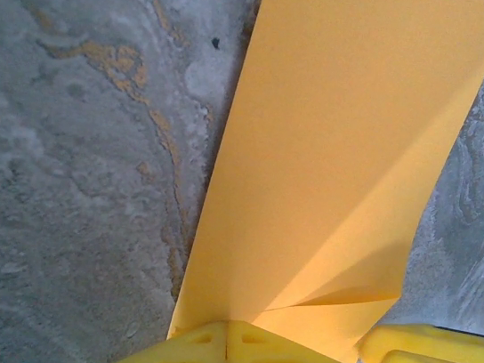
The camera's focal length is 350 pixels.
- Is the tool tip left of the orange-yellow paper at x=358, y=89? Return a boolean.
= true
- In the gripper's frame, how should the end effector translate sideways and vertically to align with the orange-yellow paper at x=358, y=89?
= right by 3.2 cm / up by 6.2 cm
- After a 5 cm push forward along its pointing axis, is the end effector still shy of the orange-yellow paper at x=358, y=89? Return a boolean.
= false
